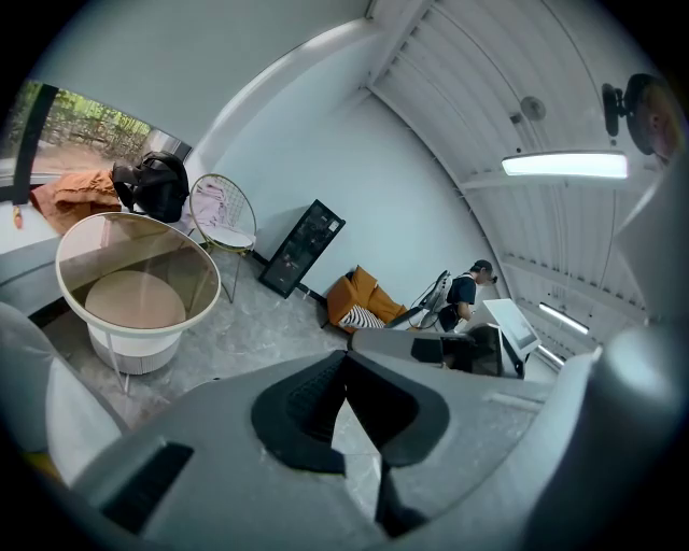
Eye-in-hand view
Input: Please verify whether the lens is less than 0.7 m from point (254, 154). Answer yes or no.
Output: no
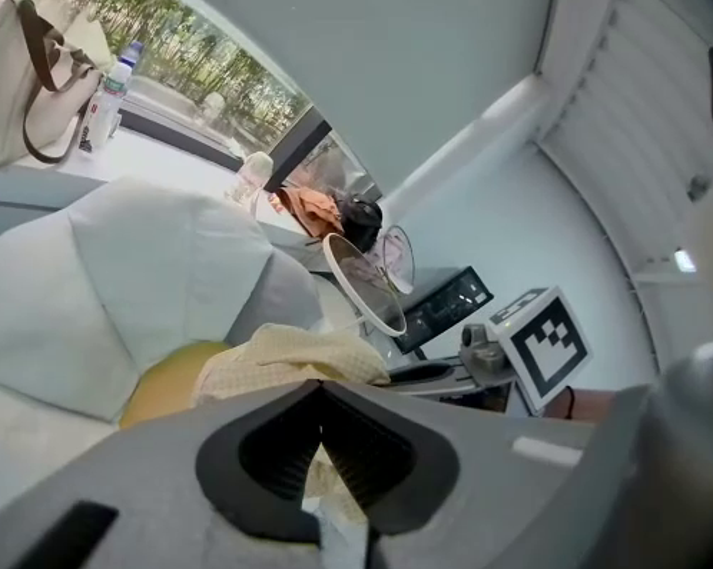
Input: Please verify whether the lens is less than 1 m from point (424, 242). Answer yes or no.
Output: no
